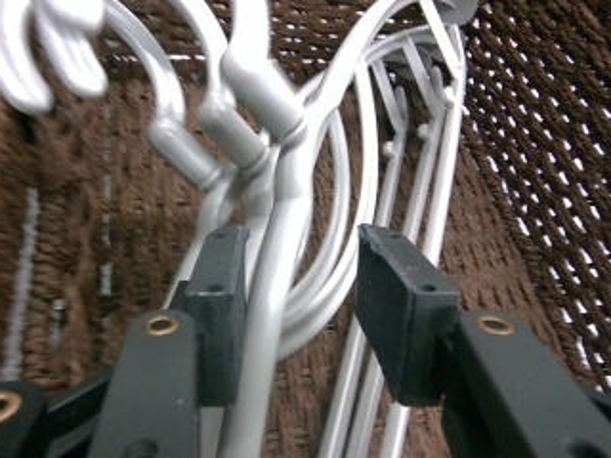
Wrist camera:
**Question:** How far is the basket at <564, 161> from where the picture was taken? Give it in millimetres.
**Answer:** 236

**Question:** Determine whether point <104, 136> is positioned at a distance of less than 90 millimetres from the camera.
**Answer:** no

**Question:** Need depth of point <0, 187> from the camera. Give it in millimetres.
**Answer:** 92

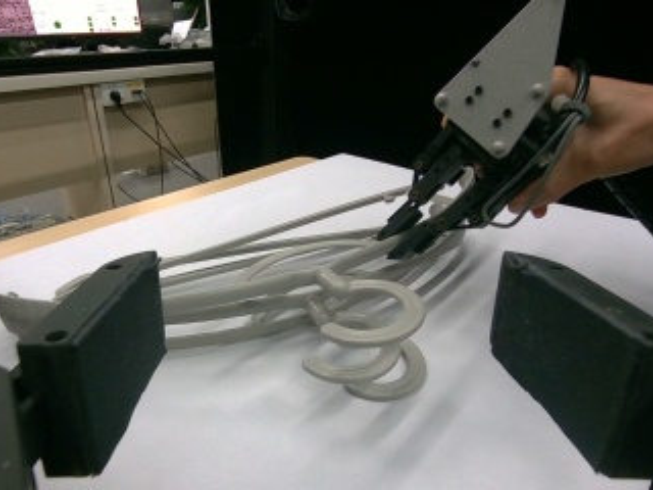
**Question:** How far is the hooks at <370, 315> from where the picture was taken? Give it in millimetres.
**Answer:** 332

**Question:** Determine whether point <45, 354> is positioned at a distance of less than 80 millimetres from the camera.
**Answer:** yes

**Question:** Need depth of point <41, 197> from the camera. Give it in millimetres.
**Answer:** 2172

